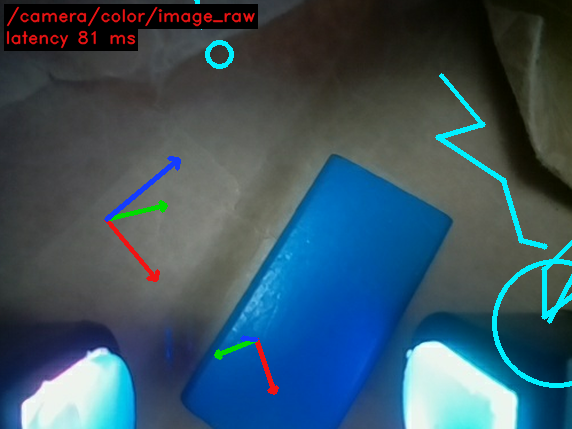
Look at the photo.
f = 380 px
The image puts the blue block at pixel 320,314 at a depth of 8cm.
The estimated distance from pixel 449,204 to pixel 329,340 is 5cm.
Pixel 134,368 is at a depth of 8cm.
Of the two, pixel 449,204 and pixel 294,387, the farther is pixel 449,204.
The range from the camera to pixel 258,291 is 8cm.
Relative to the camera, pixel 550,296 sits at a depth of 9cm.
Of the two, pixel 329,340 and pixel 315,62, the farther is pixel 315,62.
